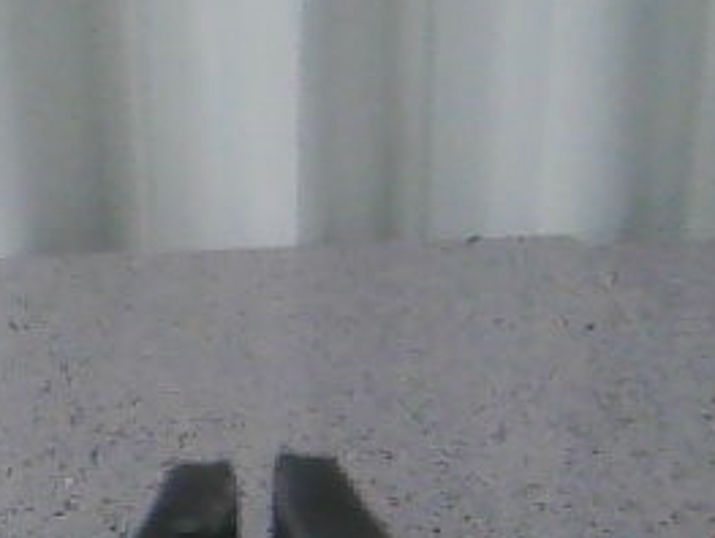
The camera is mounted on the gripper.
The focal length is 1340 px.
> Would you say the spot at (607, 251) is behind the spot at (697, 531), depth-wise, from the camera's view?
yes
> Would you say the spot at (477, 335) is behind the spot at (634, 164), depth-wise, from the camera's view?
no
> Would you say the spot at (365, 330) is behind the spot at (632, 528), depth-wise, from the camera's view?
yes
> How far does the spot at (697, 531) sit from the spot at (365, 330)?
approximately 18.5 cm
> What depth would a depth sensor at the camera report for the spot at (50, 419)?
approximately 51.9 cm
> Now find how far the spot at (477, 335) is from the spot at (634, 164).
approximately 15.0 cm
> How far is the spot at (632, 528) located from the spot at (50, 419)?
approximately 22.1 cm
